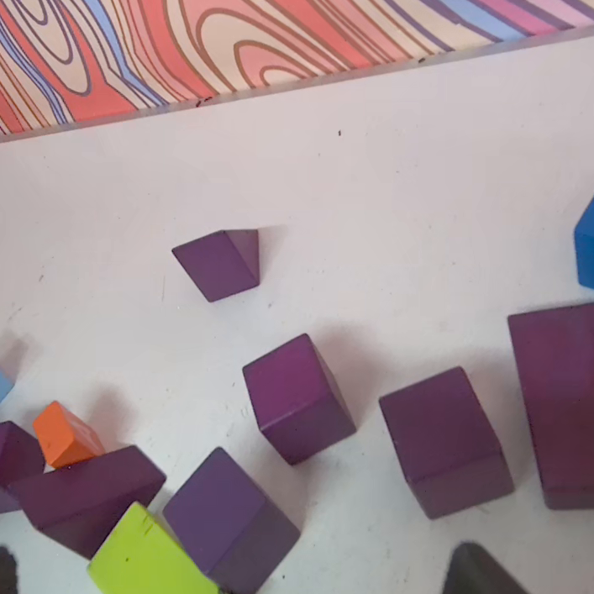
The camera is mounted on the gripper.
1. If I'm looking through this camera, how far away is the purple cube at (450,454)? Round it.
0.17 meters
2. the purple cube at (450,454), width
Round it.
0.03 meters
